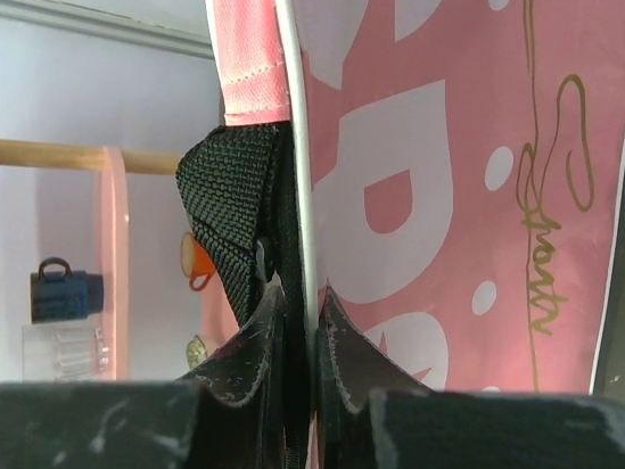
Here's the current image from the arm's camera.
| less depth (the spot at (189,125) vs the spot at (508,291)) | The spot at (508,291) |
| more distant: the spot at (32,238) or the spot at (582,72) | The spot at (32,238) |
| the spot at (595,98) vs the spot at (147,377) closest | The spot at (595,98) |
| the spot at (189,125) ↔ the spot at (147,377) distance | 0.448 m |
